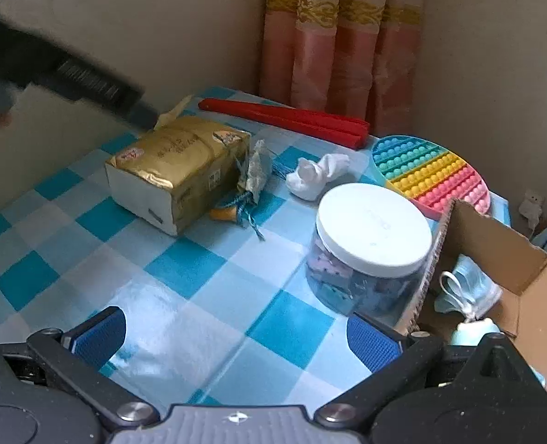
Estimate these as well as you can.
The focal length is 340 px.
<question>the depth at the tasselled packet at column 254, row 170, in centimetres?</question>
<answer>Around 37.3 cm.</answer>
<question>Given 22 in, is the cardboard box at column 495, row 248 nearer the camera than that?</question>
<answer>Yep</answer>
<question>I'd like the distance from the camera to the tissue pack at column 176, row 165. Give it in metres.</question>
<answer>0.314 m.</answer>
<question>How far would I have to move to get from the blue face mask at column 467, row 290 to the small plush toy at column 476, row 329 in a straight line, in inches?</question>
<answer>Roughly 1.4 in.</answer>
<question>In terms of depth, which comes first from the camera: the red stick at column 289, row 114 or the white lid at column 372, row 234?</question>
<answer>That would be the white lid.</answer>
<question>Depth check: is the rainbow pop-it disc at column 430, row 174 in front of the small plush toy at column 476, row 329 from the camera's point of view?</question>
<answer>Nope</answer>
